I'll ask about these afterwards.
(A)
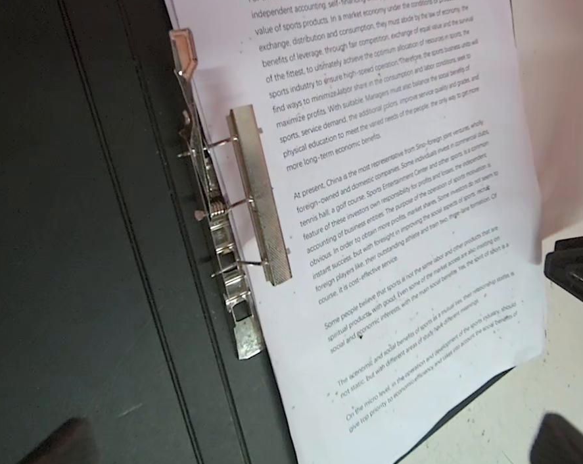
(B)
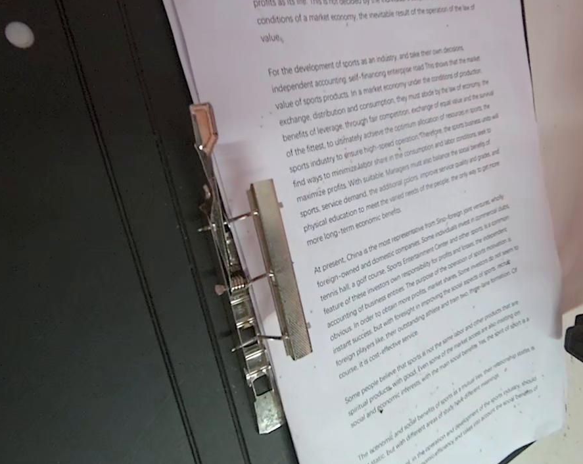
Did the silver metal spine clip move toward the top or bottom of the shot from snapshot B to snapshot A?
top
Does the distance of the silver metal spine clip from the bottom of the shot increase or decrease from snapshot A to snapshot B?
decrease
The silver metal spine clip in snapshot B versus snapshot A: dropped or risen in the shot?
dropped
